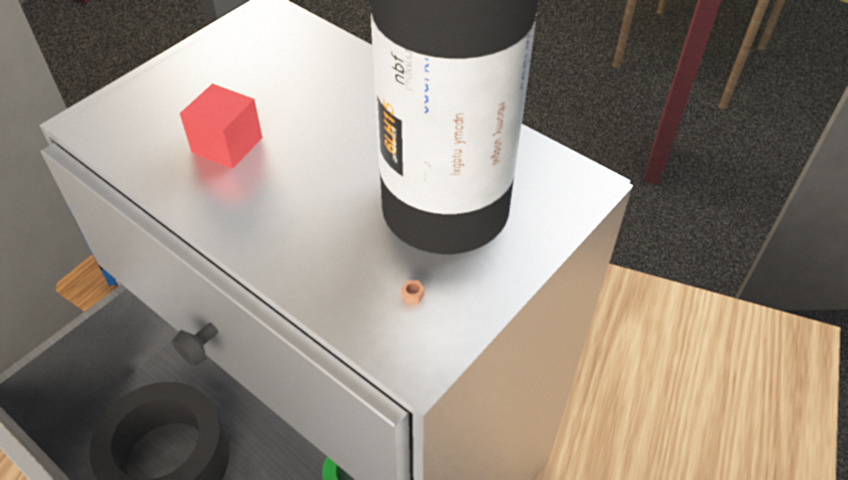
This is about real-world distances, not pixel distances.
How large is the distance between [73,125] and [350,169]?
0.705 ft

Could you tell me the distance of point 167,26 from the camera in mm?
2825

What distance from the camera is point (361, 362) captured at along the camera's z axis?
456 millimetres

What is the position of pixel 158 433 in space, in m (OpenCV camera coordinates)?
(-0.253, 0.184, 0.745)

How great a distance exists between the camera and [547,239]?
1.694 ft

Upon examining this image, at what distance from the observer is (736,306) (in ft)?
3.410

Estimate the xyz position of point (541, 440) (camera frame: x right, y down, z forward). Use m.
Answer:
(0.118, 0.201, 0.785)

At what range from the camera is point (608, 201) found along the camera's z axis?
538mm

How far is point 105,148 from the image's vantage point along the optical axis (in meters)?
0.569

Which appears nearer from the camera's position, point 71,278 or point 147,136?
point 147,136

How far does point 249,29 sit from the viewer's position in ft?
2.176

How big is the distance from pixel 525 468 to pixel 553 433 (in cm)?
5.2

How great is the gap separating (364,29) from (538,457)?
225.2cm

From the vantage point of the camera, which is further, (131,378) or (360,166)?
(131,378)

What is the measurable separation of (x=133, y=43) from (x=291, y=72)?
2389 millimetres

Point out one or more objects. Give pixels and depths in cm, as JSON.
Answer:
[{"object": "cube", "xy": [221, 125], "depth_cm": 53.1}]

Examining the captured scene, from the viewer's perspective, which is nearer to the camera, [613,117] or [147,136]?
[147,136]

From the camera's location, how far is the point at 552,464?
2.941 feet
